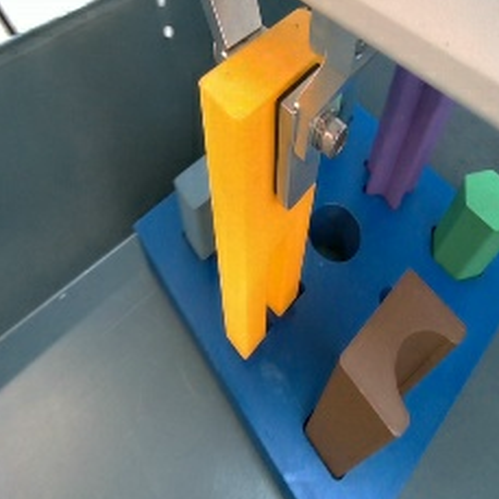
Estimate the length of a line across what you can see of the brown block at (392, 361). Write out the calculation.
Actual size ≈ 10.5 cm
Edges: (327, 466), (435, 294)
Apparent size = √((435 − 327)² + (466 − 294)²) = 203 px
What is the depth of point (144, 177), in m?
0.325
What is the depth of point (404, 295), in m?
0.141
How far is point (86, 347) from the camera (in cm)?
28.4
